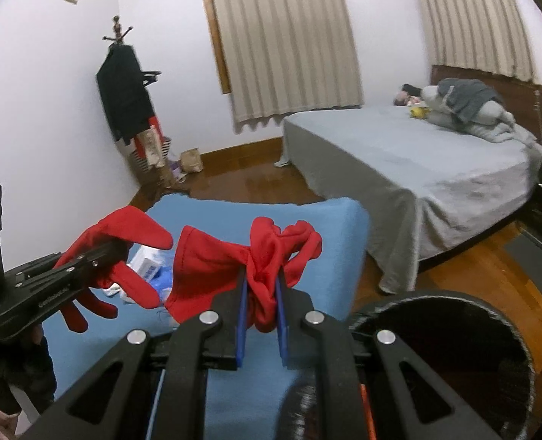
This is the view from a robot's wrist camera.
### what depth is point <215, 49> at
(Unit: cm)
Roughly 190.8 cm from the viewpoint.

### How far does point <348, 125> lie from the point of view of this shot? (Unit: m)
The camera is 1.397 m from point <348, 125>.

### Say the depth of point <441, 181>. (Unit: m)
Its depth is about 0.656 m.

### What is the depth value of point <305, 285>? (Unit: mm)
Looks like 350 mm.

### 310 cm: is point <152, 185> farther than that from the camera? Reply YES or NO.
NO

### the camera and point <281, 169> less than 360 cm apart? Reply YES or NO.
YES

